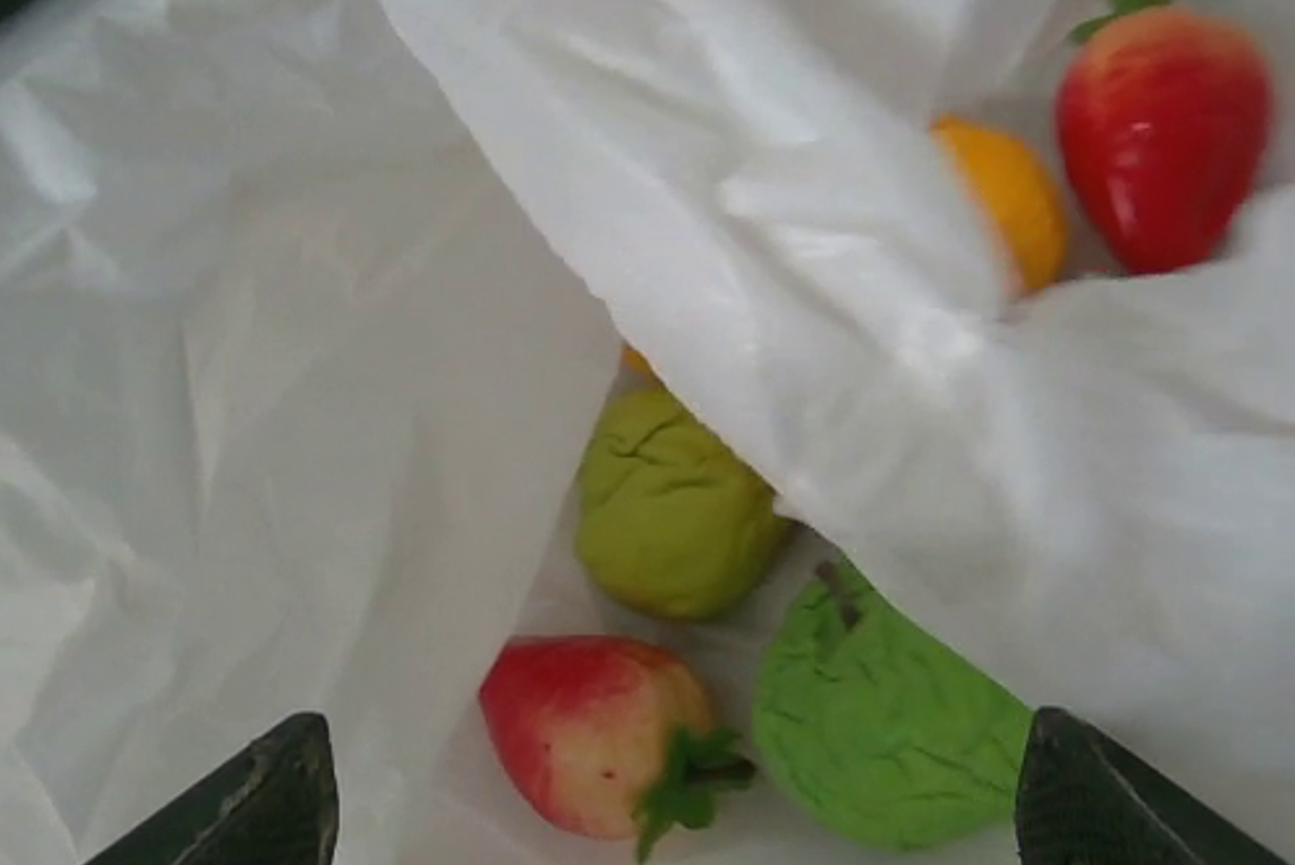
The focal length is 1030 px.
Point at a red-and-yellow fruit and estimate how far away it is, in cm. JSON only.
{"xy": [591, 730], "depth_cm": 25.7}
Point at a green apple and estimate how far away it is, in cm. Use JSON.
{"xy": [883, 719], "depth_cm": 22.4}
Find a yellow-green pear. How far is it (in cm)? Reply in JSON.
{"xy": [672, 510], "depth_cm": 28.2}
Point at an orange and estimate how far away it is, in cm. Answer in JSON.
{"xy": [1006, 197], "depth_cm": 28.2}
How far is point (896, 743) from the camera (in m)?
0.221
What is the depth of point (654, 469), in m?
0.288
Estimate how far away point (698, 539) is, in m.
0.281
